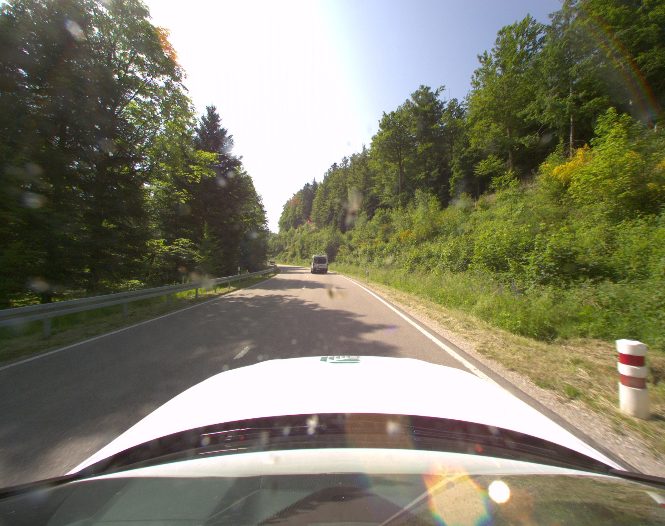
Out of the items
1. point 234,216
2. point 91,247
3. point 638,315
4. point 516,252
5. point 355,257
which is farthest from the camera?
point 355,257

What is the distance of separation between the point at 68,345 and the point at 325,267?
87.6 ft

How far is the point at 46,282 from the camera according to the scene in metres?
12.0

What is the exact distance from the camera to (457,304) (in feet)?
28.3

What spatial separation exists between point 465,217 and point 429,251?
28.5 ft

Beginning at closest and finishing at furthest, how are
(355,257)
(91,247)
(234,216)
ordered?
(91,247) → (234,216) → (355,257)

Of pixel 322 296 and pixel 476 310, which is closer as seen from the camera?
pixel 476 310

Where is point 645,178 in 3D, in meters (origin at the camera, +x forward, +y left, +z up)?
(10.78, -13.37, 3.57)

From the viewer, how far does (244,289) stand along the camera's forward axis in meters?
15.5

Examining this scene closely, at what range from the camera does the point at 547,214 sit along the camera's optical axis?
46.5ft

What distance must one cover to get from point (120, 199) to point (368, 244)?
3507cm

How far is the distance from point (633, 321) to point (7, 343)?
44.2 feet

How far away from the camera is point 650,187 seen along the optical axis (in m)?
9.73

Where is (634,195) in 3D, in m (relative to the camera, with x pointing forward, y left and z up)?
(10.91, -13.04, 2.84)

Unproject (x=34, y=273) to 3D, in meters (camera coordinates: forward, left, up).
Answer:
(9.61, 11.69, -0.46)

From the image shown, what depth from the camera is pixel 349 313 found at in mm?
7467

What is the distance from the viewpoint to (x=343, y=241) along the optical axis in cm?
6314

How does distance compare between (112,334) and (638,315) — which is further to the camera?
(112,334)

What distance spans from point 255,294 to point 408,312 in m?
7.96

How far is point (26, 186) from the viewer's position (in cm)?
832

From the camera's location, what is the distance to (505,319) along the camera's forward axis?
642 centimetres

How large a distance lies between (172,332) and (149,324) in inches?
54.4

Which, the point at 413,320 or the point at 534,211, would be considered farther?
the point at 534,211
